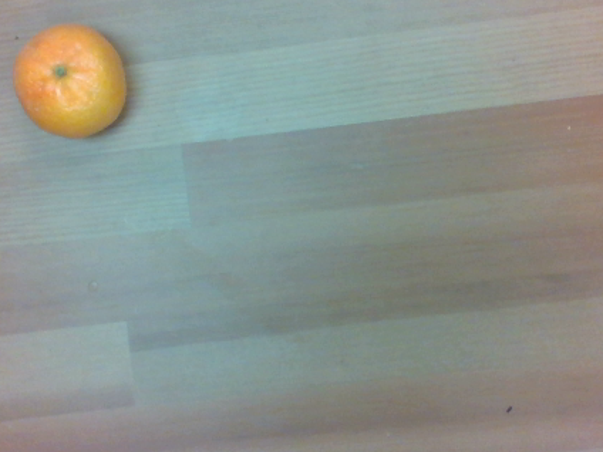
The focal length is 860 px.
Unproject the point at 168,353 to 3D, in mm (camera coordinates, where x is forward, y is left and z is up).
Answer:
(412, 63, -60)

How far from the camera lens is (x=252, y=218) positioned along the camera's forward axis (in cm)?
41.2

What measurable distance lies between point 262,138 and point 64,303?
0.404 feet

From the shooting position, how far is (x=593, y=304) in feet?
1.357

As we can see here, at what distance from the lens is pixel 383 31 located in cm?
41.1

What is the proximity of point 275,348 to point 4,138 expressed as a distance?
0.165 m

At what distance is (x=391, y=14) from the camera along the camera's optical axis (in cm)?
41.1

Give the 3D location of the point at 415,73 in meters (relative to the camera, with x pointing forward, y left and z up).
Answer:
(0.412, -0.055, 0.073)

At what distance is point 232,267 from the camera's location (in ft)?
1.352

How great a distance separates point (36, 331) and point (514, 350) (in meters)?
0.225

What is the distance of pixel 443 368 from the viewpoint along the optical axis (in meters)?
0.413

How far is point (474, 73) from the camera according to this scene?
412 mm

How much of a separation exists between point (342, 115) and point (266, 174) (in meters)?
0.046

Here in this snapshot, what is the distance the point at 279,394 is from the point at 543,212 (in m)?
0.151

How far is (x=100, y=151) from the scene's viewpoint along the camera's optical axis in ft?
1.350

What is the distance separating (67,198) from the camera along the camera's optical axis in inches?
16.21

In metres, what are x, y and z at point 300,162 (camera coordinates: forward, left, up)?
(0.412, 0.000, 0.030)

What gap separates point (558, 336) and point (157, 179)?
0.663 ft
